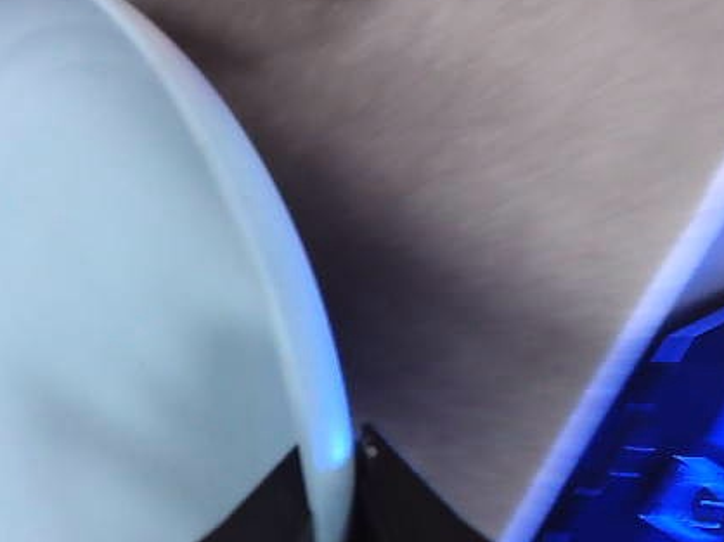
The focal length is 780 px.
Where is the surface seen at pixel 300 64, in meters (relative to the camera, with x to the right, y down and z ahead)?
(-0.019, -0.062, 0.238)

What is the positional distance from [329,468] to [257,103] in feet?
0.526

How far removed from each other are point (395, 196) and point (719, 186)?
0.084 metres

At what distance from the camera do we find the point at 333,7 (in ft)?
0.784

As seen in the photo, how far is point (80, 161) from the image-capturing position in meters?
0.183

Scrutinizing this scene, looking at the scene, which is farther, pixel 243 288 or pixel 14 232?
pixel 14 232

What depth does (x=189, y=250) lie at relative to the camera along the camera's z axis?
16.2 centimetres

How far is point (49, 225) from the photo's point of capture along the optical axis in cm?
19.7

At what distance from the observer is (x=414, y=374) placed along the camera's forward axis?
8.58 inches

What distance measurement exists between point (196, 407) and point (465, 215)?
9.4cm

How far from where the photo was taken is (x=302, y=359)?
10.1cm

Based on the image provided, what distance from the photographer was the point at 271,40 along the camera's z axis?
0.792 ft

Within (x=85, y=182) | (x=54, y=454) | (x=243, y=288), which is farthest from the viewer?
(x=54, y=454)

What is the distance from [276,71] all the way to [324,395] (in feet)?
0.522

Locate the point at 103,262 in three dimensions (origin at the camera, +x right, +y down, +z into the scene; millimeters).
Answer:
(-62, -2, 186)

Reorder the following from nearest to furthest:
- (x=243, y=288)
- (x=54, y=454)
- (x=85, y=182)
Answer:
(x=243, y=288) < (x=85, y=182) < (x=54, y=454)

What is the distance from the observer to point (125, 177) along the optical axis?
0.173 meters

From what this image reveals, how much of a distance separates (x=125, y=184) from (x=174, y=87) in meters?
0.066

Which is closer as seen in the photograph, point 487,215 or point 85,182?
point 85,182

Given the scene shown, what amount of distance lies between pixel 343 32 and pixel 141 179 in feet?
0.312

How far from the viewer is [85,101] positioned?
0.174m

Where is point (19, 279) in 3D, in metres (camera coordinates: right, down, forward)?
(-0.092, 0.002, 0.209)
